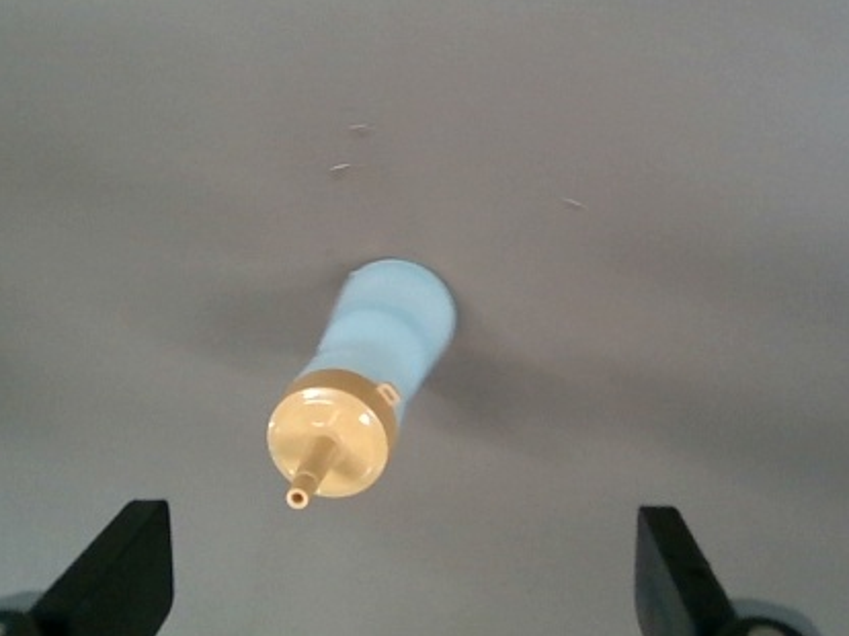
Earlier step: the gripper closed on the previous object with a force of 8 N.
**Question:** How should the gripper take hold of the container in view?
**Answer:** Grasp it gently around its body

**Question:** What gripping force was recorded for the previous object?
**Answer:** The recorded gripping force was 8 N.

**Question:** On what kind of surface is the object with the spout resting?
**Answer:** On a plain grey surface

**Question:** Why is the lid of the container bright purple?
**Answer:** The lid is not purple; it is a yellowish-orange colour.

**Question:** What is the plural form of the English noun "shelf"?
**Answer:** The plural form of "shelf" is "shelves".

**Question:** Give the straight-line distance between the bottle at (376, 353) and the tool tip. Tell me briefly.
**Answer:** 0.208 m in a straight line.

